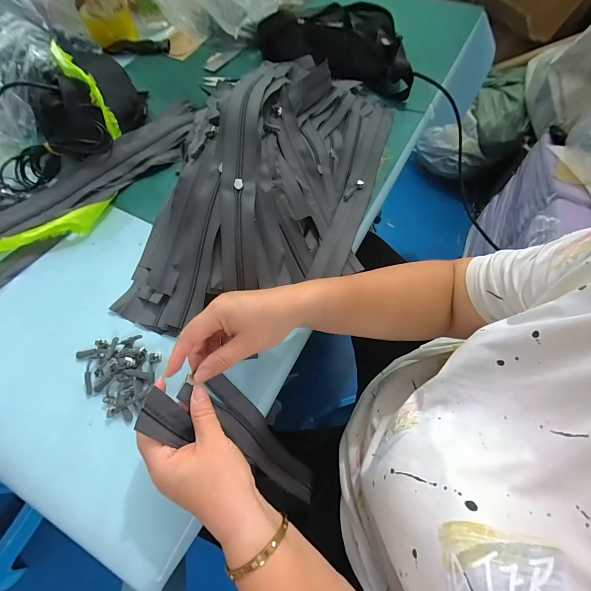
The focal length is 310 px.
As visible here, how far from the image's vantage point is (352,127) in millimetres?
530

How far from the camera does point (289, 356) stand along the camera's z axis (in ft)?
1.276

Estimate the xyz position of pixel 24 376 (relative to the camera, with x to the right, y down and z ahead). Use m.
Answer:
(-0.307, 0.092, 0.344)

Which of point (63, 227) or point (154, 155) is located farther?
point (154, 155)

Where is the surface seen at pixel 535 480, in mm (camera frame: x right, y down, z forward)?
(152, 118, 189)

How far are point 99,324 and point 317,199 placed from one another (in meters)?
0.322

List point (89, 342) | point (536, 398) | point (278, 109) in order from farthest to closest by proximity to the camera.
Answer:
1. point (278, 109)
2. point (89, 342)
3. point (536, 398)

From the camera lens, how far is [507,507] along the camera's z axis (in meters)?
0.186

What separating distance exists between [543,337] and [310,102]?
1.491 feet

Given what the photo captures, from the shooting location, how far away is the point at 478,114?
1.243 meters

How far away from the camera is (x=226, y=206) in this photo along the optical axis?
36.2 cm

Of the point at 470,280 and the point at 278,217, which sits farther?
the point at 278,217

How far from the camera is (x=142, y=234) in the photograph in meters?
0.446

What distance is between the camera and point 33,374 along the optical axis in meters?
0.344

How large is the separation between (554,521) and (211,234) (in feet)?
1.216

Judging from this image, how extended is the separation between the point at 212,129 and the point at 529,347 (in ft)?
1.334

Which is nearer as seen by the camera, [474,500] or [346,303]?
[474,500]

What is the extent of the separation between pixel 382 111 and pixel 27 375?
65.8cm

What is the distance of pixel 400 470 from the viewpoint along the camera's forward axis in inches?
9.61

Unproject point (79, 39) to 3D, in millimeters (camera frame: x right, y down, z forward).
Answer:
(-417, -492, 613)

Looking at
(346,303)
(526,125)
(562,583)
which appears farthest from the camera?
(526,125)

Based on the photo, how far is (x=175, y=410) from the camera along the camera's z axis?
0.270 meters

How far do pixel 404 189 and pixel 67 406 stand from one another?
4.798 feet
